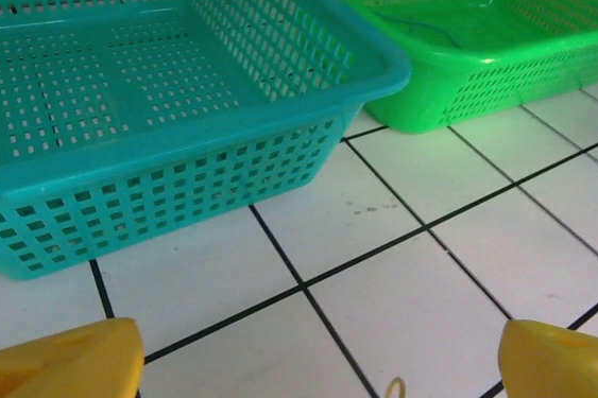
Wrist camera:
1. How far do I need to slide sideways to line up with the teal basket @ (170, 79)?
left by 5.0 inches
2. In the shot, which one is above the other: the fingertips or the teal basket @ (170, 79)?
the teal basket @ (170, 79)
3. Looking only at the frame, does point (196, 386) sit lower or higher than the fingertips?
lower
